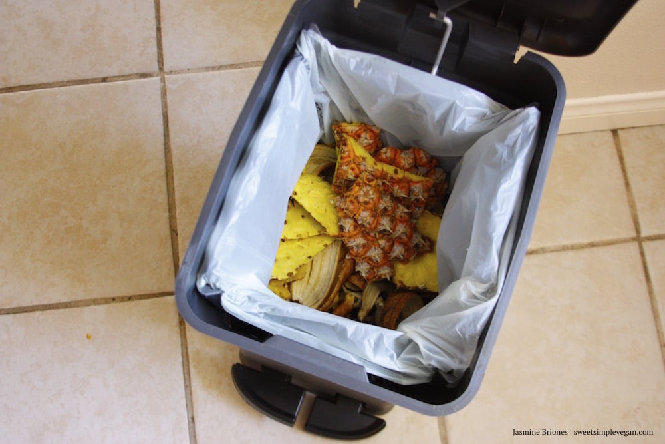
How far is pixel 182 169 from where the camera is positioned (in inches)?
30.7

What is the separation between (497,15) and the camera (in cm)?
45

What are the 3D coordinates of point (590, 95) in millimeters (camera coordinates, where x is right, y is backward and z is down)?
(328, -716, -161)

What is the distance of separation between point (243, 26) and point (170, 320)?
1.42 feet

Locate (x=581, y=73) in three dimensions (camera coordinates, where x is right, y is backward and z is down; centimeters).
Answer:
(29, -67, -18)

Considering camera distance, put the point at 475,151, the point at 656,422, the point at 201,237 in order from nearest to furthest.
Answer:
the point at 201,237, the point at 475,151, the point at 656,422

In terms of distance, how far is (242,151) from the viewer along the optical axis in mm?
468

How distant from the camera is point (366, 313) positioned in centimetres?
61

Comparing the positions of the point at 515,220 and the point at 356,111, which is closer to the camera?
the point at 515,220

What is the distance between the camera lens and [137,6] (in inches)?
33.1

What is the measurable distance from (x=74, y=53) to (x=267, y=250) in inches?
20.1

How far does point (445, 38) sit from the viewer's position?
46 cm

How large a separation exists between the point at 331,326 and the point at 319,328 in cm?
1

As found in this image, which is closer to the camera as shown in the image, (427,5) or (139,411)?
(427,5)

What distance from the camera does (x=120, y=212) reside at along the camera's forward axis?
77 centimetres

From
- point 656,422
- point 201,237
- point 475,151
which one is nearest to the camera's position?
point 201,237

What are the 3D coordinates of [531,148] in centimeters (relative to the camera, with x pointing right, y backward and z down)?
(17, -47, -6)

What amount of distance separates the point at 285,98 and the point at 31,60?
1.77ft

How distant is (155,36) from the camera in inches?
32.5

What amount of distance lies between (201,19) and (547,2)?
1.84 ft

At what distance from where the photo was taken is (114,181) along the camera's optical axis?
78 cm

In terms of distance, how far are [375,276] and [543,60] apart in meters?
0.27
